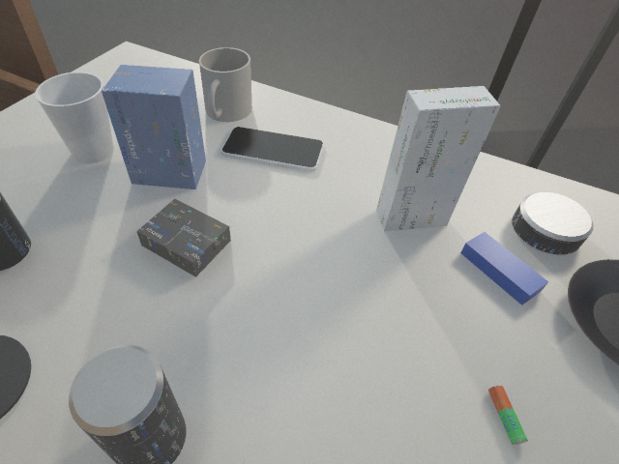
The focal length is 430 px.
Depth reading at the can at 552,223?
The camera is 56.0cm from the can at 552,223.
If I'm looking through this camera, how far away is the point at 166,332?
The point at 166,332 sits about 46.1cm away.
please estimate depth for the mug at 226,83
It's 67.2cm away.
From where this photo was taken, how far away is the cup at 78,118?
It's 56.7cm away.
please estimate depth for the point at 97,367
30.6cm.
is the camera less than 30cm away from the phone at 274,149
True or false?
false
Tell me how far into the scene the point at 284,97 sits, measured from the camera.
Around 78.4cm.
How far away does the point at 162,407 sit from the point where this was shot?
About 30.8cm from the camera.
